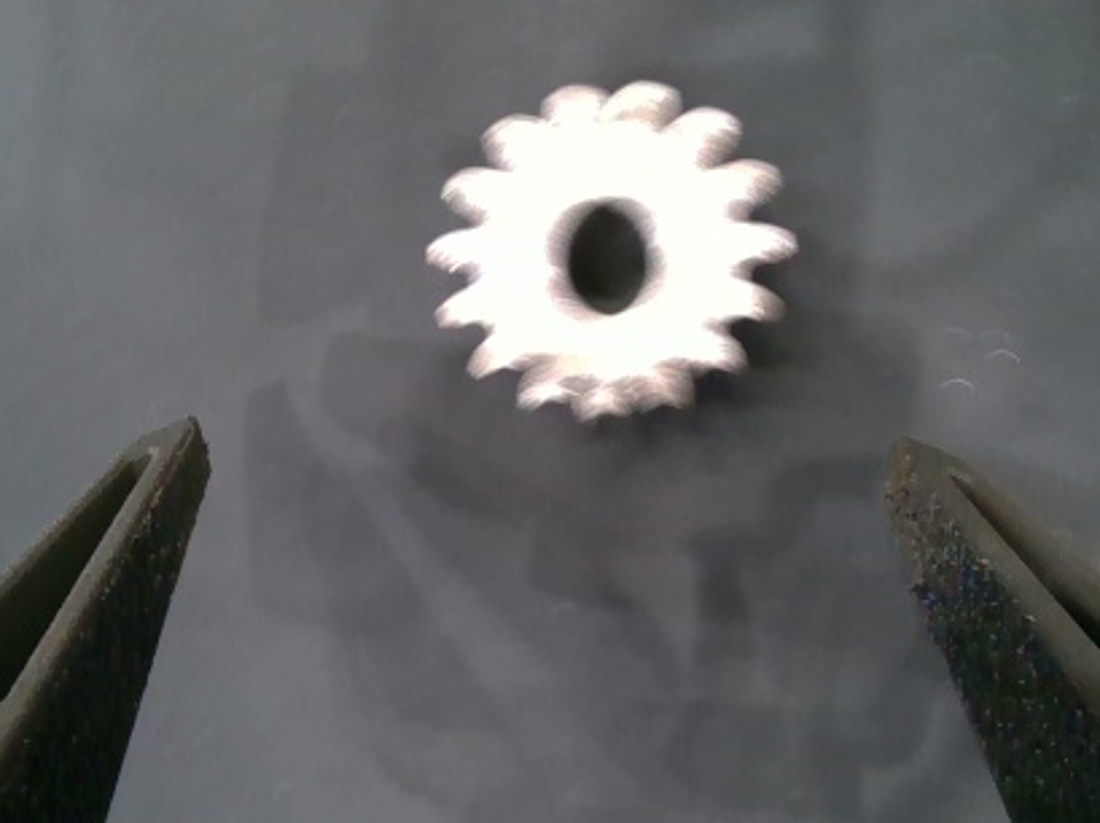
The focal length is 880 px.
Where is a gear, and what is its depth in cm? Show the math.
Location: (563, 297)
Edge pixels: (588, 86), (634, 409)
Span in the image = sqrt((634 - 588)**2 + (409 - 86)**2) = 326 px
Actual span ~ 4.1 cm
Depth = focal length * actual span / span in the image = 880 * 4.1 / 326 = 11.1 cm
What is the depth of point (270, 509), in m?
0.160
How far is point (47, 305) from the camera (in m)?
0.153
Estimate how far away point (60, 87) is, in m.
0.141
